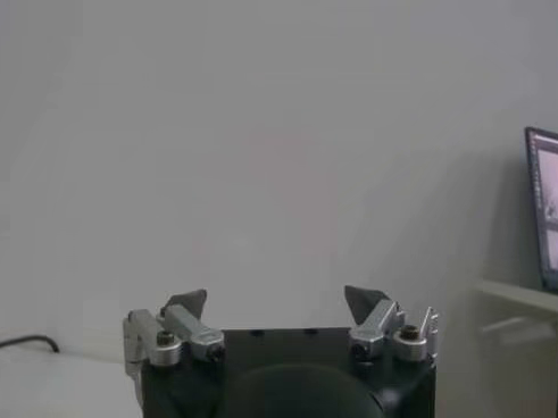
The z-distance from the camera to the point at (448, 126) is 60.0 centimeters.
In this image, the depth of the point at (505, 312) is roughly 52.4 centimeters.
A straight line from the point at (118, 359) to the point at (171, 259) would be 16.3 centimeters long.
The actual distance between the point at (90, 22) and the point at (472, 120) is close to 59.7 centimeters.
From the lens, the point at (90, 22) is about 52.7 centimeters away.
